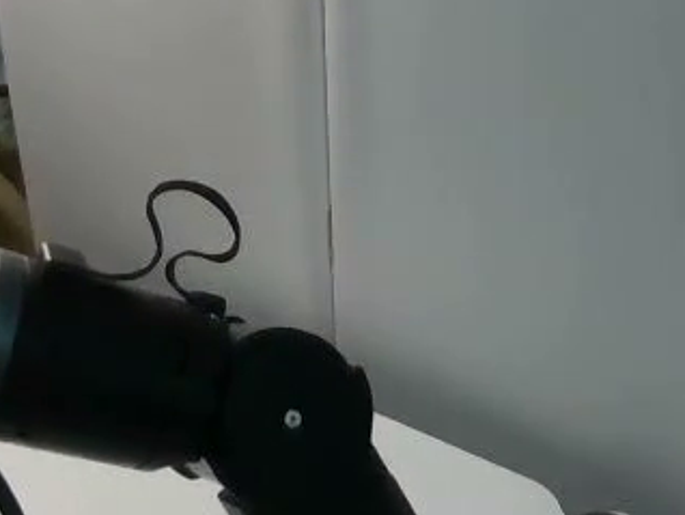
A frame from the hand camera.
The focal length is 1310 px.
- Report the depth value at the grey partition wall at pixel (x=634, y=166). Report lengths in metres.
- About 0.830 m
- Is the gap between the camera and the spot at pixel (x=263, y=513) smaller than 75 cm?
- Yep
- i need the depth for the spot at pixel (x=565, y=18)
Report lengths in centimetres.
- About 83.1 cm
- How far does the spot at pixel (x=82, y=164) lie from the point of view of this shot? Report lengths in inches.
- About 49.1 in
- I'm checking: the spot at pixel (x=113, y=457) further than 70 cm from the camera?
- Nope
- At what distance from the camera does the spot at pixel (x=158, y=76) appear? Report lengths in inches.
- About 44.5 in
